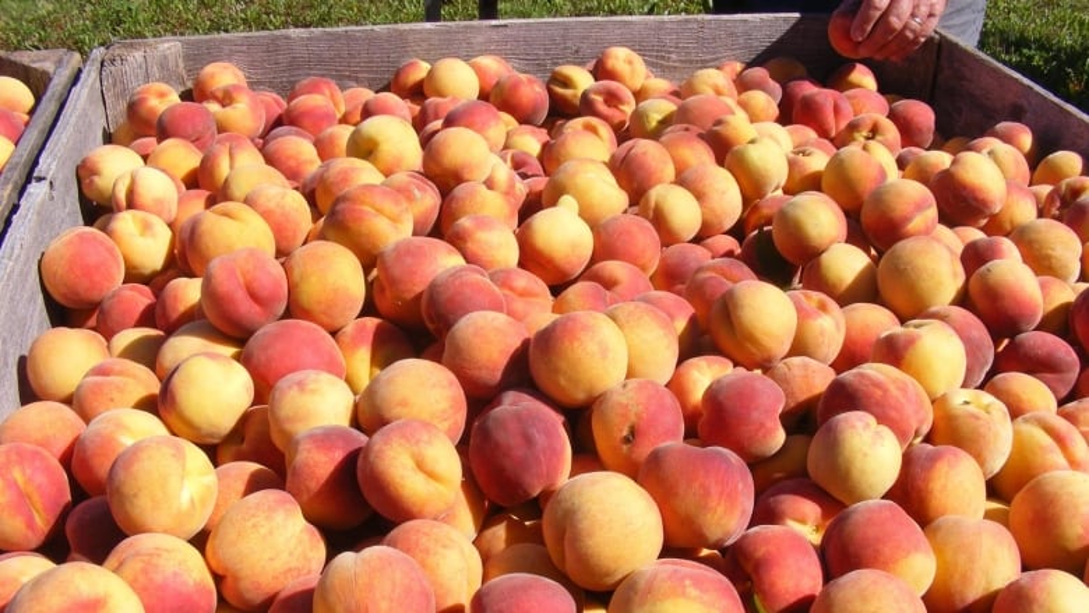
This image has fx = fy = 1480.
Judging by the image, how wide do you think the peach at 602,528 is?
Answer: 72 millimeters
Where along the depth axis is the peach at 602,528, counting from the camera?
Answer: 878 millimeters
